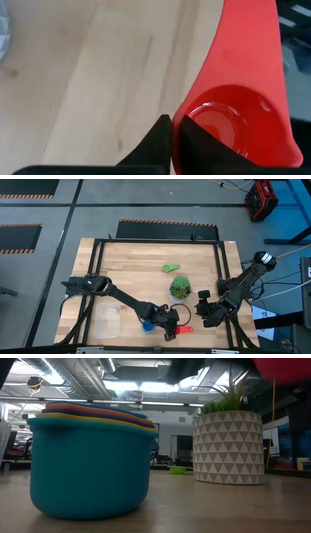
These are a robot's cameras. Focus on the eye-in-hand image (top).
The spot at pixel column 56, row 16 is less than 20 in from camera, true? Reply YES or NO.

YES.

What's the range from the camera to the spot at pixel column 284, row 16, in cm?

46.2 cm.

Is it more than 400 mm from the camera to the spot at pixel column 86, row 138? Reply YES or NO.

NO.

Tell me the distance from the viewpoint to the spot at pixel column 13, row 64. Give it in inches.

7.6 in.

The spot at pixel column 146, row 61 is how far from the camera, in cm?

23.4 cm.

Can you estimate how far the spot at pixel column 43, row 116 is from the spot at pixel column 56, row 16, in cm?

10.5 cm.

